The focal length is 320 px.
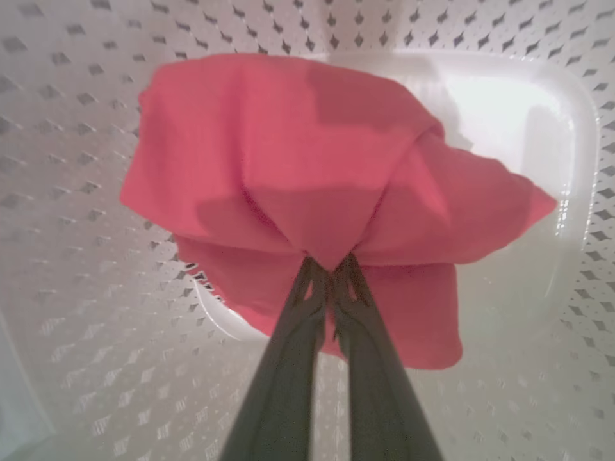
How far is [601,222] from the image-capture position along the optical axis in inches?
5.75

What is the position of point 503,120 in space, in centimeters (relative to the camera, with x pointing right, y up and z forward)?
(11.5, 6.5, 17.1)

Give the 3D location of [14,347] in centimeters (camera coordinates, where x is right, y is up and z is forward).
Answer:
(-12.6, -5.1, 14.4)

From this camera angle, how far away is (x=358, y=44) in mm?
141

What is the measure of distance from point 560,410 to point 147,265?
261mm

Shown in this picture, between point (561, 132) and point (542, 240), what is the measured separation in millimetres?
68

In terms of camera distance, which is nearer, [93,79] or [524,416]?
[93,79]

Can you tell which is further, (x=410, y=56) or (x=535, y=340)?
(x=535, y=340)

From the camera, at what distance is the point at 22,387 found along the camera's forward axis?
14.4 centimetres

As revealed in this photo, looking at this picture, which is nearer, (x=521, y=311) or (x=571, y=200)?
(x=571, y=200)

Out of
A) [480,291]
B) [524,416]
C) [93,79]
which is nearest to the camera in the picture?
[93,79]

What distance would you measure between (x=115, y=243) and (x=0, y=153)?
7.2 centimetres

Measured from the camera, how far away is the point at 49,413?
0.151 metres

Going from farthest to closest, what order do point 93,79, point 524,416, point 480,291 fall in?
point 480,291
point 524,416
point 93,79

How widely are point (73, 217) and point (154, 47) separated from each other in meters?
0.094

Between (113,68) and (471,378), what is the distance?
0.271 meters

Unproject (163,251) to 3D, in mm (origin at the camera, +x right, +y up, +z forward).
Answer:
(-97, -14, 225)

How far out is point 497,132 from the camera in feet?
0.582

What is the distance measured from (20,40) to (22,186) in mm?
61

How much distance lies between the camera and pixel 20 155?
13.7cm

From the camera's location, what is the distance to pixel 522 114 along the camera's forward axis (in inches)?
6.40

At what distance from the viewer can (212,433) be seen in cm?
18.9

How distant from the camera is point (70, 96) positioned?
140 millimetres
